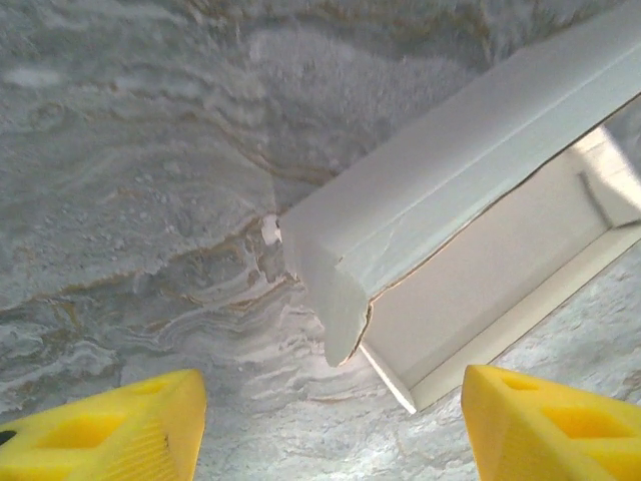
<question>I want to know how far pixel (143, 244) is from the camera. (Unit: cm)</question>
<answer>24.3</answer>
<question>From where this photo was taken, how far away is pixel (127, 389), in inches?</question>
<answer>3.1</answer>
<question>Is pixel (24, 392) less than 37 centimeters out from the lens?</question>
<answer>yes</answer>
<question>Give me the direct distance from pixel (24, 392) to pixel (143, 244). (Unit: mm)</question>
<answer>110</answer>
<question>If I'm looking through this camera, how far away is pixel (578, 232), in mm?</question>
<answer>268</answer>
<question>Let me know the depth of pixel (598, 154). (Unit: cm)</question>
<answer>25.5</answer>
